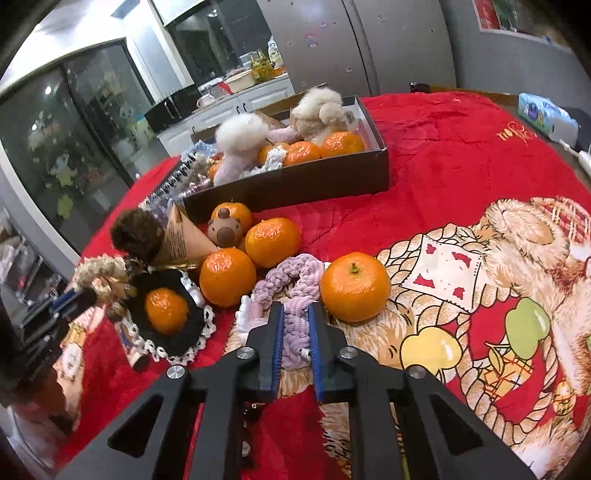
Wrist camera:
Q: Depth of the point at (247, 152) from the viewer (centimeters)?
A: From where the picture was taken, the point at (247, 152) is about 21.9 cm away.
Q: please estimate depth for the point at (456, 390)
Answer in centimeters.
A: The point at (456, 390) lies at roughly 7.4 cm from the camera.
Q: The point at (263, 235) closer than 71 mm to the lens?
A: no
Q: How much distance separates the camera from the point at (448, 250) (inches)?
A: The range from the camera to the point at (448, 250) is 4.9 in.
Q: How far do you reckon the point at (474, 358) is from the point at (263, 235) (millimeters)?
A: From the point at (474, 358) to the point at (263, 235) it is 146 mm.
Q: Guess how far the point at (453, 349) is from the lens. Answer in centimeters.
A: From where the picture was taken, the point at (453, 349) is about 8.9 cm away.
